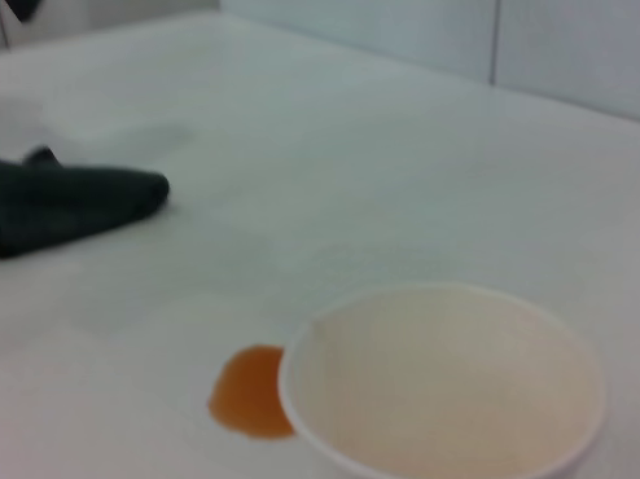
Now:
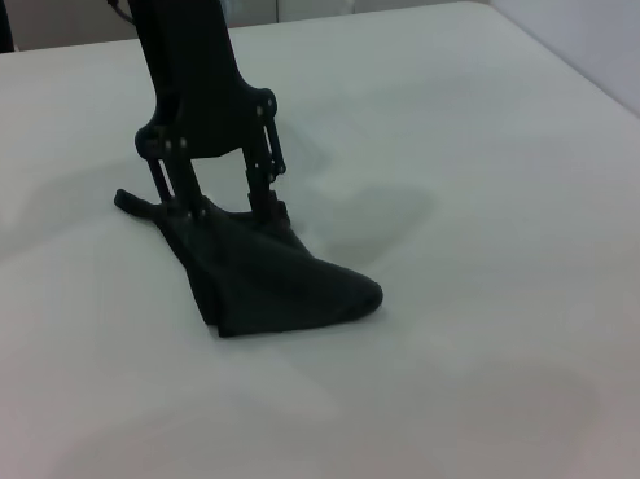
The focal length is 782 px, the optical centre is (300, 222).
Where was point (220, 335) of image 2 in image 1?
[1, 257]
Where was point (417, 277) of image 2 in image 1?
[202, 179]
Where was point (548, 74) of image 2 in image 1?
[286, 38]
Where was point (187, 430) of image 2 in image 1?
out of view
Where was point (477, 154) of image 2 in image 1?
[237, 94]
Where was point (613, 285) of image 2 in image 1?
[382, 147]
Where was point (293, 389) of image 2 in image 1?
[93, 278]
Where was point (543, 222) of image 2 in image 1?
[309, 123]
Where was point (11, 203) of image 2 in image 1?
out of view
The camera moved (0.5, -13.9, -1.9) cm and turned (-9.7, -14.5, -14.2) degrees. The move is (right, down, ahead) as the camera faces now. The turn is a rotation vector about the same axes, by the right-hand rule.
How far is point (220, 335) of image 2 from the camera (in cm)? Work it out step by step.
In image 1: (1, 257)
Lens distortion: small
Without the rotation = (1, 257) rotated by (9.7, 14.5, 14.2) degrees = (225, 79)
Parallax in y = 79 − 335 = -256 px
Pixels from centre = 79 − 222 = -143 px
Depth = (focal length × move down − pixels from centre × move ahead) ÷ parallax = (782 × (-13.9) − (-143) × (-1.9)) ÷ (-256) = (-10869.8 − 271.7) ÷ (-256) = -11141.5 ÷ (-256) = 43.5 cm
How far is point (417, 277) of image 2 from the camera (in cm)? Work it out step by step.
In image 1: (202, 179)
Lens distortion: small
Without the rotation = (202, 179) rotated by (9.7, 14.5, 14.2) degrees = (430, 45)
Parallax in y = 45 − 277 = -232 px
Pixels from centre = 45 − 222 = -177 px
Depth = (focal length × move down − pixels from centre × move ahead) ÷ parallax = (782 × (-13.9) − (-177) × (-1.9)) ÷ (-232) = (-10869.8 − 336.3) ÷ (-232) = -11206.1 ÷ (-232) = 48.3 cm
